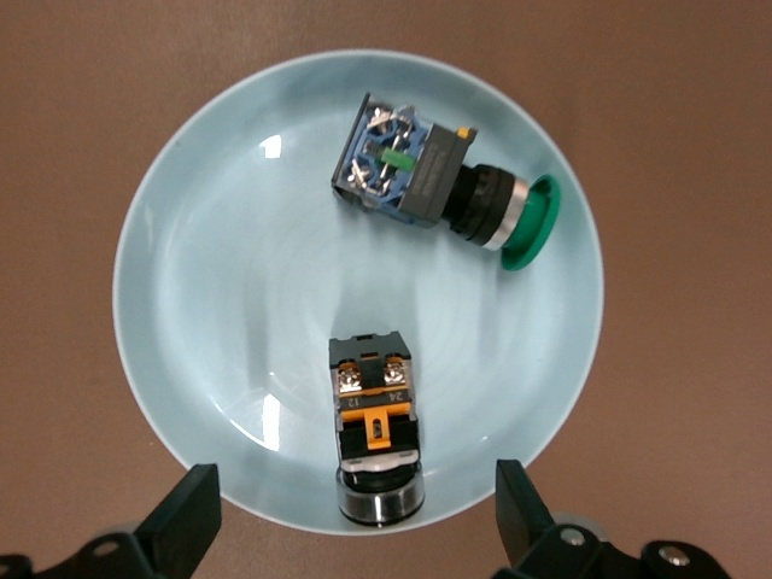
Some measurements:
Question: will need to grip the blue plate near column 192, row 302, how wide is it
Tell me briefly.
Answer: 18.4 centimetres wide.

Question: Where along the depth axis is the blue switch near column 442, row 180, counting from the camera? Answer in a sentence.
Answer: It's about 16.1 centimetres away.

Question: How far does the camera sit from the orange switch near column 375, row 439? Answer in a sentence.
Answer: Its depth is about 16.4 centimetres.

